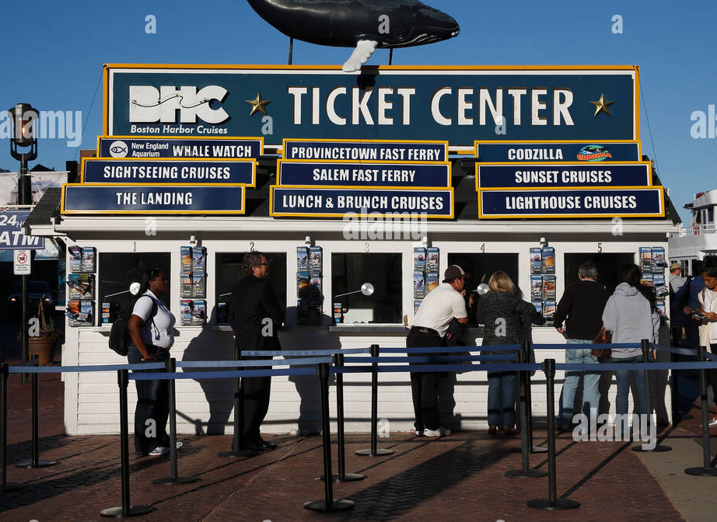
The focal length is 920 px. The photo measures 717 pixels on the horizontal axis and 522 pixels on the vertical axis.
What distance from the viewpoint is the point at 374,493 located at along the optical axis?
805cm

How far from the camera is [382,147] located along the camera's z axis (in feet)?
39.2

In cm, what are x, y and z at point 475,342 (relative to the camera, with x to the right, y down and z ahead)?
(147, 102, 1154)

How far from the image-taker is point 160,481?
340 inches

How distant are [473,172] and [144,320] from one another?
5.11 meters

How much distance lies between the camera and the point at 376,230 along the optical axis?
1153 centimetres

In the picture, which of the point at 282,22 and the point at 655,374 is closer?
the point at 655,374

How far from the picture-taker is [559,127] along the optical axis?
12874 mm

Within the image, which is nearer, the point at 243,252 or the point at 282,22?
the point at 243,252

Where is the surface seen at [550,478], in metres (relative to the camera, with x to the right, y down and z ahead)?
(1.54, 1.74, 7.36)

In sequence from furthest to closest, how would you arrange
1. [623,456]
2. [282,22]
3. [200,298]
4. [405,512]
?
[282,22], [200,298], [623,456], [405,512]

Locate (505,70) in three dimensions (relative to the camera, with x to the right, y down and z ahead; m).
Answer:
(2.08, -2.71, 13.07)

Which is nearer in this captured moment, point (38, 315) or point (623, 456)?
point (623, 456)

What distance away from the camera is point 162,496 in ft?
26.6

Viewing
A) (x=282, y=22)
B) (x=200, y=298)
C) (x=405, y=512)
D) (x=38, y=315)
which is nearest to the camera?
(x=405, y=512)

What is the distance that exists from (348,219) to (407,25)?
4.08 meters

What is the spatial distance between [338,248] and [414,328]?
58.6 inches

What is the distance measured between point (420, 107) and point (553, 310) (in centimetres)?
363

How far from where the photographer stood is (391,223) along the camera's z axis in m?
11.5

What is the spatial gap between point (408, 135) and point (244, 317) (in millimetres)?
4278

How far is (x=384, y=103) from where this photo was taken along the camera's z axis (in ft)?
43.1

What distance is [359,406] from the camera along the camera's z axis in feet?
37.6

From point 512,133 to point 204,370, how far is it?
5.41 metres
